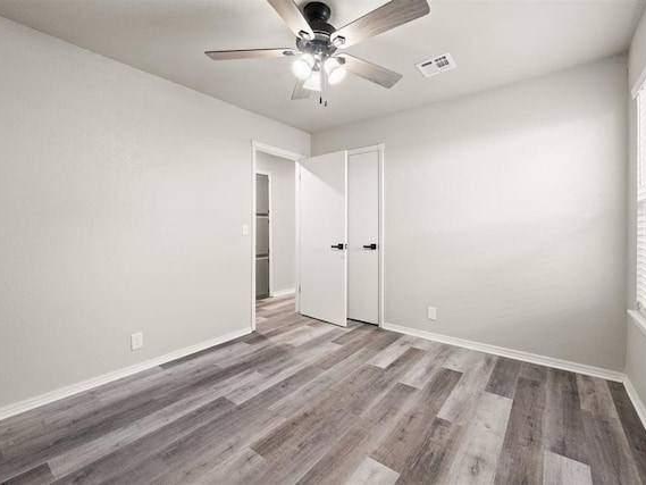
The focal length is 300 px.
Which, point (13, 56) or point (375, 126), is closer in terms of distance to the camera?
point (13, 56)

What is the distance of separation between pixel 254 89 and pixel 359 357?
106 inches

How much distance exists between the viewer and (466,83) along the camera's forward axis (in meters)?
2.65

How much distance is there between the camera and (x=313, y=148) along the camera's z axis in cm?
422

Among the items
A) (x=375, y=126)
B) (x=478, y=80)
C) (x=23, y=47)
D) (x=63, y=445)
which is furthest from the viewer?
(x=375, y=126)

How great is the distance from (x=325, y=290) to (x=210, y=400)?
76.3 inches

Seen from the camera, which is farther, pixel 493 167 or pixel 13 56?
pixel 493 167

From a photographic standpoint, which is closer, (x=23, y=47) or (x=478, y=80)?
(x=23, y=47)

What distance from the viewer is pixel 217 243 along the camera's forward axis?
10.1 feet

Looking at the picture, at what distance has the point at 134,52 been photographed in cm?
227

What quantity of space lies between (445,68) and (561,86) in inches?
38.7

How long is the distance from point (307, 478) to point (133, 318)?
191cm

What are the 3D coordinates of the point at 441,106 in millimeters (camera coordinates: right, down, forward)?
(1230, -1414, 3058)

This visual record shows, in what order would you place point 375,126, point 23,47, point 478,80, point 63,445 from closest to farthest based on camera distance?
point 63,445, point 23,47, point 478,80, point 375,126

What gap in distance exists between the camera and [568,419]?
5.91 feet

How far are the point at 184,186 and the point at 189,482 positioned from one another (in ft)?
7.41

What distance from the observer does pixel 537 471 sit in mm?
1424

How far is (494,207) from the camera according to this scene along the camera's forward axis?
2.75 meters

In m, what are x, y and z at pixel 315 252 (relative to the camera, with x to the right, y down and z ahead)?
(-0.10, 0.13, 3.91)

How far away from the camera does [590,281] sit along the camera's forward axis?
2315 mm

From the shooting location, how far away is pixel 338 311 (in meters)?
3.63

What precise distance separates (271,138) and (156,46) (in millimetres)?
1573

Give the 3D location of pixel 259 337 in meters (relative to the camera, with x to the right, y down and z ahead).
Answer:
(-0.68, 1.03, 3.25)
